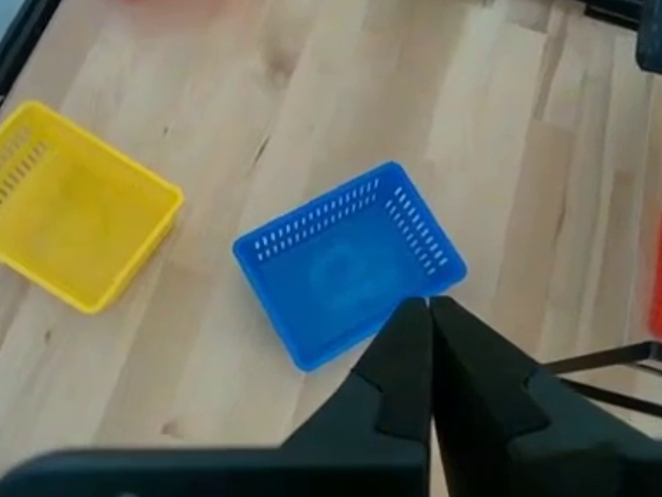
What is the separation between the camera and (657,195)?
374 mm

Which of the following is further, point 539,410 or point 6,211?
point 6,211

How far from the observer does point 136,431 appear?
44.3 cm

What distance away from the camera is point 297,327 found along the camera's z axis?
1.559 ft

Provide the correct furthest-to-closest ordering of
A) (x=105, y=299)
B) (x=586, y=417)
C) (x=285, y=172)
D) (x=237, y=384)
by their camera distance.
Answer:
(x=285, y=172) → (x=237, y=384) → (x=105, y=299) → (x=586, y=417)

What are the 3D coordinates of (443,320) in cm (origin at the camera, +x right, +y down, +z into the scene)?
(1.8, 1.2, 9.0)

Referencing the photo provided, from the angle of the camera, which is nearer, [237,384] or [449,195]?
[237,384]

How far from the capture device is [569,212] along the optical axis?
53.0cm

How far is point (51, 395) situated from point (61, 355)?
31mm

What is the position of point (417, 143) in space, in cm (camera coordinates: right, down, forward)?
(8.5, -10.2, 53.7)

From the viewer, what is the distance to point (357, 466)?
0.03 metres

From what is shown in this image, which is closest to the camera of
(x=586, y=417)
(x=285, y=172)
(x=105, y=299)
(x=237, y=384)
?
(x=586, y=417)

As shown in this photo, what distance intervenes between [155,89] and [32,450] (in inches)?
12.65

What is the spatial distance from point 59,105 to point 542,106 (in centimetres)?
46.9

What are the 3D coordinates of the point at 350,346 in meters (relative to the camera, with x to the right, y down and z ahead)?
(0.015, 0.074, 0.429)

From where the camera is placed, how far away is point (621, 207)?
0.54m

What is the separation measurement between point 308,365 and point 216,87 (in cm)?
28.4

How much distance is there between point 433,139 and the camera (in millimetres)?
540

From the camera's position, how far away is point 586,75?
0.58 meters

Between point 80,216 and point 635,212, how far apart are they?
0.52m

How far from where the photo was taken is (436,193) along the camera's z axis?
0.52 m

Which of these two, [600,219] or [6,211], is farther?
[600,219]

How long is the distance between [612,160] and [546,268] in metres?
0.14
